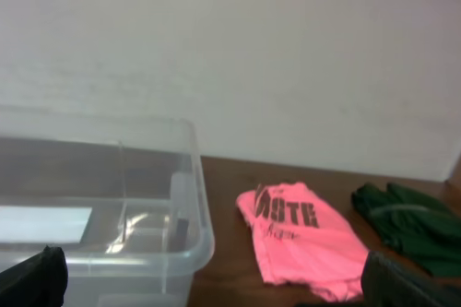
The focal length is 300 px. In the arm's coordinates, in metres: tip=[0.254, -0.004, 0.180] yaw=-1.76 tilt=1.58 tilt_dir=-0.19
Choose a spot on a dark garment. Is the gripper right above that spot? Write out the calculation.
Dark garment: at (422, 230)
Where the gripper would land: below the picture
Error right in the picture ≈ 0.301 m
Error up in the picture ≈ 0.271 m
Picture right, in the arm's axes = (cos(yaw), sin(yaw)) = (cos(-1.76), sin(-1.76)) = (-0.188, -0.982)
Picture up, in the arm's axes = (-sin(yaw), cos(yaw)) = (0.982, -0.188)
Move = error right × picture right + error up × picture up = 0.301 × (-0.188, -0.982) + 0.271 × (0.982, -0.188) = (0.210, -0.347) m
Target = tip + move = (0.254, -0.004) + (0.210, -0.347) = (0.464, -0.351) m
Distance to move = √(0.210² + (-0.347)²) = 0.406 m
Lined up (within 0.02 m)? 0.406 ≥ 0.02, so no
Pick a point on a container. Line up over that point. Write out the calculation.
Container: at (15, 158)
Where the gripper would land: below the picture
Error right in the picture ≈ -0.260 m
Error up in the picture ≈ 0.290 m
Picture right, in the arm's axes = (cos(yaw), sin(yaw)) = (cos(-1.76), sin(-1.76)) = (-0.188, -0.982)
Picture up, in the arm's axes = (-sin(yaw), cos(yaw)) = (0.982, -0.188)
Move = error right × picture right + error up × picture up = -0.260 × (-0.188, -0.982) + 0.290 × (0.982, -0.188) = (0.334, 0.201) m
Target = tip + move = (0.254, -0.004) + (0.334, 0.201) = (0.588, 0.197) m
Distance to move = √(0.334² + 0.201²) = 0.390 m
Lined up to begin with (within 0.02 m)? 0.390 ≥ 0.02, so no
